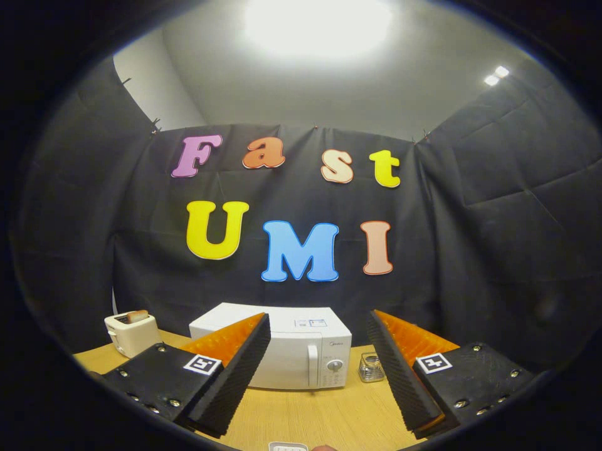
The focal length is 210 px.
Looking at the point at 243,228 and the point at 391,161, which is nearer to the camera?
the point at 243,228

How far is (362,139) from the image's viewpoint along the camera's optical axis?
1108 mm

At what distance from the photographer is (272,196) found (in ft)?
3.150

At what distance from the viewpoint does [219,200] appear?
93.4cm

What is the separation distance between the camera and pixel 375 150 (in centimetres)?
108.5

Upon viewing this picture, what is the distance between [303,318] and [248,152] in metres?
0.961

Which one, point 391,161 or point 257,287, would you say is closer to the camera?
point 257,287

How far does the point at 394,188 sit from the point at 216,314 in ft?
3.456

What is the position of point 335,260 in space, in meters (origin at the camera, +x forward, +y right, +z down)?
(0.895, 0.151, 0.181)

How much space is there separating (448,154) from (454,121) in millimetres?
237

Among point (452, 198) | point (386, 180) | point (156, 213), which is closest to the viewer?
point (452, 198)

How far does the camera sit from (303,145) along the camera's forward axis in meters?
1.068

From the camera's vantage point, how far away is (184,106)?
5.536 feet

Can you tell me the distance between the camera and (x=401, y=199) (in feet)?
3.259

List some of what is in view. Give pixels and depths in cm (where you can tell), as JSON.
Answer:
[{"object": "small clear ribbed glass jar", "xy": [370, 368]}, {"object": "cream toaster", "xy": [132, 332]}, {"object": "microwave", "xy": [290, 353], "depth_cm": 37.1}, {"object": "counter", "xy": [316, 413]}]

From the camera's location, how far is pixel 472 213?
602 millimetres

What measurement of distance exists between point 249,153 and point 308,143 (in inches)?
12.98

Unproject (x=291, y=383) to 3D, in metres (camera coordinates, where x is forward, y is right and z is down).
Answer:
(0.362, -0.037, 0.445)
